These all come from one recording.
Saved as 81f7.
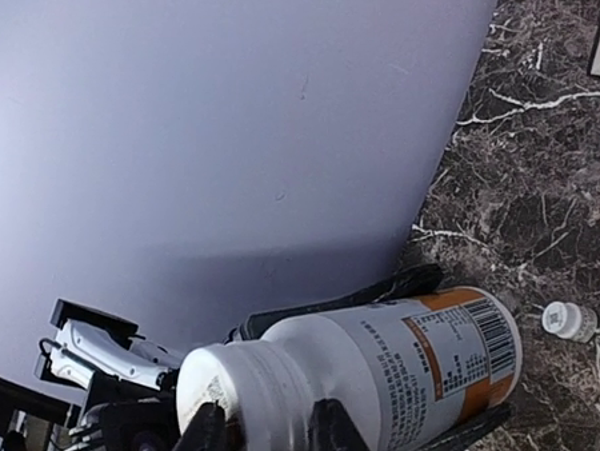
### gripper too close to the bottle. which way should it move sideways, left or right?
left

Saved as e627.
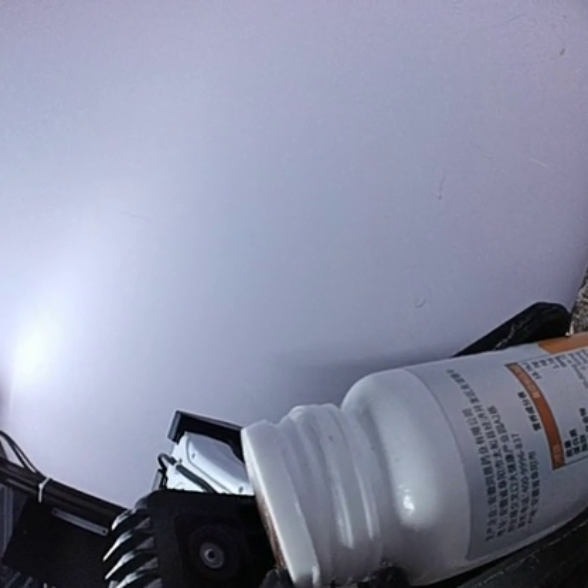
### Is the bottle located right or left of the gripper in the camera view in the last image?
right

